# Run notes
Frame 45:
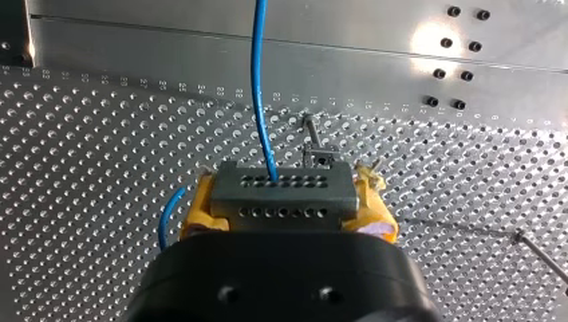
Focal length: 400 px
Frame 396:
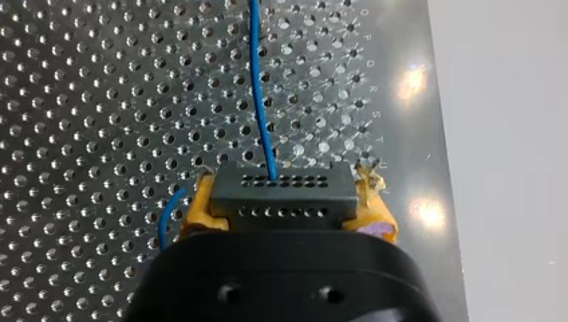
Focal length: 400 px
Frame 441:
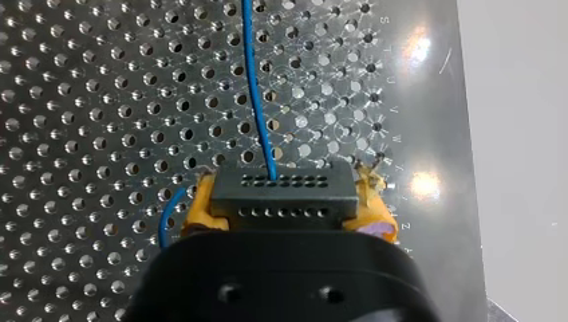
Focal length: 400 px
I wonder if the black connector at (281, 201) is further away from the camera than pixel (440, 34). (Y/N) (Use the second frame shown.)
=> N.
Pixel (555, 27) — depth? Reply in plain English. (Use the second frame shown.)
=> 315 mm or so.
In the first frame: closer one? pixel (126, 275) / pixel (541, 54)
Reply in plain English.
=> Going with pixel (541, 54).
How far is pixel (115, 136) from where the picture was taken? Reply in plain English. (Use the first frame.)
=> 444 mm.
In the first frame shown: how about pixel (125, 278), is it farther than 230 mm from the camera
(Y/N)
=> Y.
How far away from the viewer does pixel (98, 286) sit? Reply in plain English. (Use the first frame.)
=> 519 mm or so.
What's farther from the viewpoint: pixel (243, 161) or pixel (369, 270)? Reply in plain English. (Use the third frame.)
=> I'd go with pixel (243, 161).
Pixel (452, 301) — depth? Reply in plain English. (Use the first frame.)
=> Looks like 536 mm.
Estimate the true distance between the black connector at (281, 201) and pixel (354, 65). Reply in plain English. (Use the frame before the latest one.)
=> Straight line: 223 mm.
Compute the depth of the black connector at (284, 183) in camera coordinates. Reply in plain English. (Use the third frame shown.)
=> The black connector at (284, 183) sits about 123 mm away.
